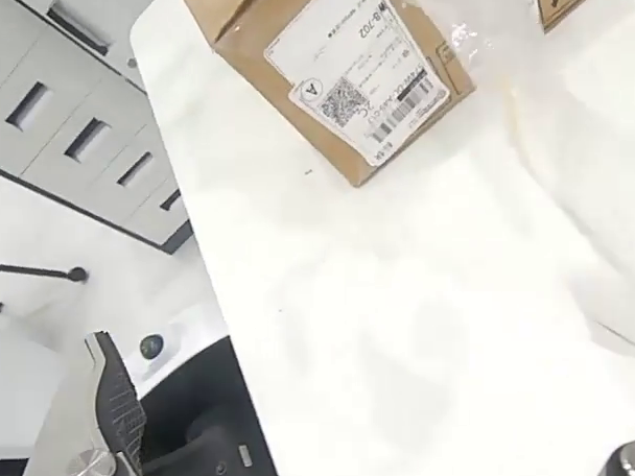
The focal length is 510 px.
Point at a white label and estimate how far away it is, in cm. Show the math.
Pixel: (356, 69)
Endpoints: (312, 116), (403, 26)
Apparent size = √((403 - 312)² + (116 - 26)²) = 128 px
True size ≈ 8.4 cm
Distance from the camera = focal length × true size / apparent size = 510 × 8.4 / 128 = 33.5 cm
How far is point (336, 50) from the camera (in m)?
0.312
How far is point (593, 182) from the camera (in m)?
0.315
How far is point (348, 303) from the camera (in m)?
0.379
